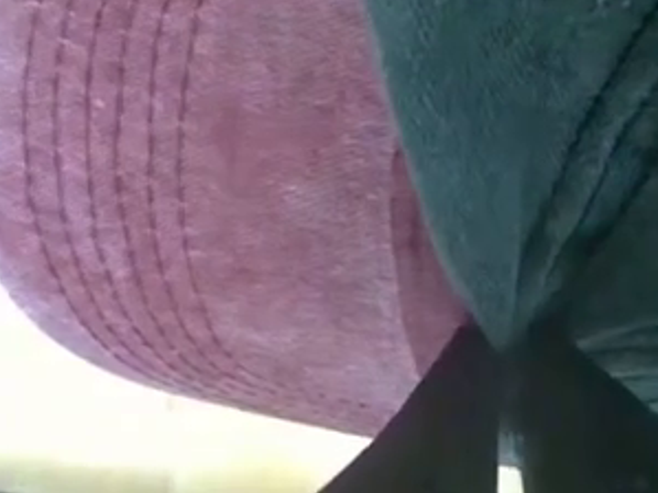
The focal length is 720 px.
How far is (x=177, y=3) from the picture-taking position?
4.23 inches

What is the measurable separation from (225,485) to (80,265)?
9.0cm

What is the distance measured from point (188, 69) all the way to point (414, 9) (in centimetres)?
4.2

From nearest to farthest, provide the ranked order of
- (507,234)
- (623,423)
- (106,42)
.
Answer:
(623,423), (507,234), (106,42)

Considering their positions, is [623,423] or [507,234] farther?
[507,234]

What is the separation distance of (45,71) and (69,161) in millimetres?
14

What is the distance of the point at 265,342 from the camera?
130mm

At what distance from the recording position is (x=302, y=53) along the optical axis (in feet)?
0.339

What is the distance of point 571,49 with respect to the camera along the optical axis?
79mm

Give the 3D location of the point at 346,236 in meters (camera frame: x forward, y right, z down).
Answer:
(0.113, 0.003, -0.002)

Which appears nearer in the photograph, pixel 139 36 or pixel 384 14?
pixel 384 14

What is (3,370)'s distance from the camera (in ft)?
0.655

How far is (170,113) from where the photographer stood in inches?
4.44

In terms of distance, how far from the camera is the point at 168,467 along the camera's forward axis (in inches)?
7.74

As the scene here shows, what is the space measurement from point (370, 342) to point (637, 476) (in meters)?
0.066

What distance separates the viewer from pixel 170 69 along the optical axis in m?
0.110

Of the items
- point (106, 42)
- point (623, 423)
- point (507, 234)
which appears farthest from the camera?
point (106, 42)

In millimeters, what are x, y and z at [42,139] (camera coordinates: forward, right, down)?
(120, -45, -17)

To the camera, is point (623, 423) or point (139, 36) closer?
point (623, 423)

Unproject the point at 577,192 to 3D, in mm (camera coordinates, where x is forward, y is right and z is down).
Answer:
(88, 32, -7)

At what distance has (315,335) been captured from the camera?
0.125m

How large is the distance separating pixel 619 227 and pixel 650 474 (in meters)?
0.039
